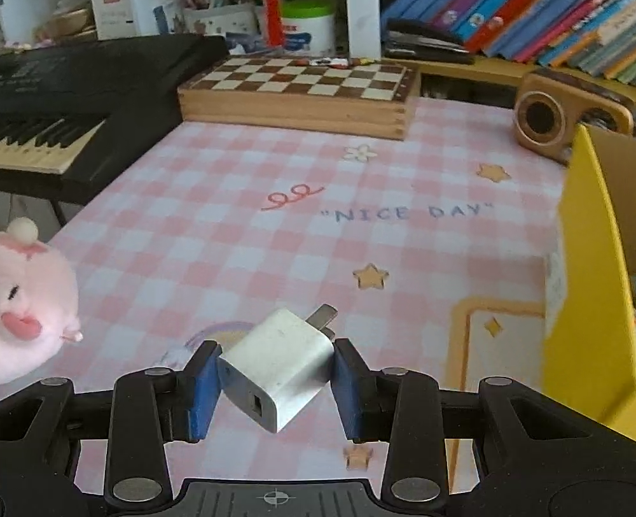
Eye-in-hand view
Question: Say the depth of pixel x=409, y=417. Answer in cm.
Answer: Approx. 7.8 cm

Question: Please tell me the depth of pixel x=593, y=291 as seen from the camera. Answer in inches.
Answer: Approx. 8.1 in

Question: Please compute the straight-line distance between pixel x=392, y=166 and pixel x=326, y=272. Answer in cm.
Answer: Approx. 16.7 cm

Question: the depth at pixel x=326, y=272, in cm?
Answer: Approx. 35.3 cm

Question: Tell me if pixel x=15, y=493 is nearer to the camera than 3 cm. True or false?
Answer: False

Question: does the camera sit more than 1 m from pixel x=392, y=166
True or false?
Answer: False

